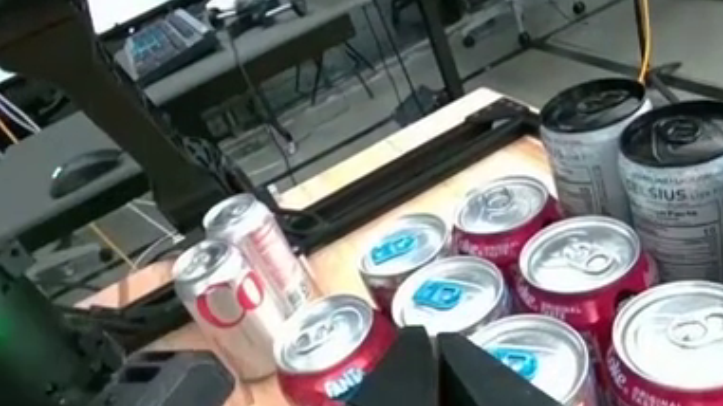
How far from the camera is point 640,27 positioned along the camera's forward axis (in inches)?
108.53

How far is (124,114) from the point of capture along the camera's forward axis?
52.0 centimetres

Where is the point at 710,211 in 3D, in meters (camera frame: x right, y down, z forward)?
(0.149, 0.004, 0.255)

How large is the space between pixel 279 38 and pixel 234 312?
663 millimetres

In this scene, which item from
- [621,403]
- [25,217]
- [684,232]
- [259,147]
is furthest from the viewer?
[259,147]

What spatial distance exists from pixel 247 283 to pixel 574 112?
1.022 ft

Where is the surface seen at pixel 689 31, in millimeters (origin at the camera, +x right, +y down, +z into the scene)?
(1493, -779, 2781)

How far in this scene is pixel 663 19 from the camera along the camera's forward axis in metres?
2.999

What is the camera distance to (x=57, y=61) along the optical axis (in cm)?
44.3

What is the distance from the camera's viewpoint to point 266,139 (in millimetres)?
3638

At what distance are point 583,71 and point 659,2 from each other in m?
0.777

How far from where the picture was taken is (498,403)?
7.3 centimetres

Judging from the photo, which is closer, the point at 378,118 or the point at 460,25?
the point at 378,118

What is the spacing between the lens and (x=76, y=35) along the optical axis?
1.413 ft

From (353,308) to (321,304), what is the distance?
0.023 metres

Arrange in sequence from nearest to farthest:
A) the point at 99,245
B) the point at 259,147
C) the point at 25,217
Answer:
the point at 25,217 → the point at 99,245 → the point at 259,147

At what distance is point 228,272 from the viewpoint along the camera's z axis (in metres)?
0.510

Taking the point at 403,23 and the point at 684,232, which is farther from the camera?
the point at 403,23

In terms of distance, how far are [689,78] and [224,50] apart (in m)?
2.038

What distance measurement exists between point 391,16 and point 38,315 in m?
3.643

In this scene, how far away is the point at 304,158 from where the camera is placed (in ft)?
10.593

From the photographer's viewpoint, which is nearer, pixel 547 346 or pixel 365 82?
pixel 547 346

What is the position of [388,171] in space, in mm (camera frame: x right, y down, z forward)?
(34, -38, 777)
